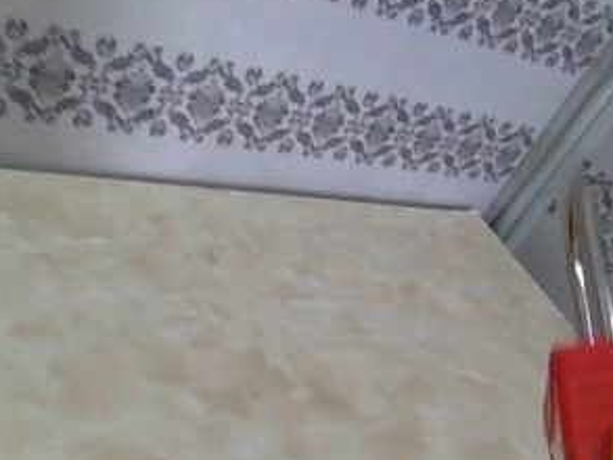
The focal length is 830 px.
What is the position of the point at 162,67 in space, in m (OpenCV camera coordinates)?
(-0.101, -0.112, 0.593)

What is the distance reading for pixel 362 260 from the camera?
0.69 metres

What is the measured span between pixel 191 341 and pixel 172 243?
0.10m

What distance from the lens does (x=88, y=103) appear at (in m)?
0.58

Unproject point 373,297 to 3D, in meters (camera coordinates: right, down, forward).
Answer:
(0.054, 0.055, 0.657)

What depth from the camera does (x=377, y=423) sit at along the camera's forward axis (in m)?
0.54

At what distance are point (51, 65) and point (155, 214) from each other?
0.12 metres

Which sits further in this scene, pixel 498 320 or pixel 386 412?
pixel 498 320

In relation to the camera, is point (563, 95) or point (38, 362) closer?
point (38, 362)

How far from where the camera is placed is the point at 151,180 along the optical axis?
0.65 meters

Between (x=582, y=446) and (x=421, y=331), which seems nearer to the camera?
(x=582, y=446)

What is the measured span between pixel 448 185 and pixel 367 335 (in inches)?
10.83

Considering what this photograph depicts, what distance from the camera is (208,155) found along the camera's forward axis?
66.4 centimetres

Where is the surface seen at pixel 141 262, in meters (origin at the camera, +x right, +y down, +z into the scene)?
(-0.112, 0.023, 0.561)

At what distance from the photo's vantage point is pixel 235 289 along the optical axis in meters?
0.58

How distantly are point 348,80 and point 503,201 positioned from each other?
0.29 meters

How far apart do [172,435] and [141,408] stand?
24 millimetres

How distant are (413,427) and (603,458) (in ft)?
1.48

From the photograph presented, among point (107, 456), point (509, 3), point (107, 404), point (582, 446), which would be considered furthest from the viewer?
point (509, 3)

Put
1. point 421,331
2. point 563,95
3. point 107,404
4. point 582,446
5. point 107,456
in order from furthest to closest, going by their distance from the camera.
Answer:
point 563,95, point 421,331, point 107,404, point 107,456, point 582,446

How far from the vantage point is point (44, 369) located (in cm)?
44.8

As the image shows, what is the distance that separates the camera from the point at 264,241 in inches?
25.60

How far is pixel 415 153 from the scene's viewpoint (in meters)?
0.78
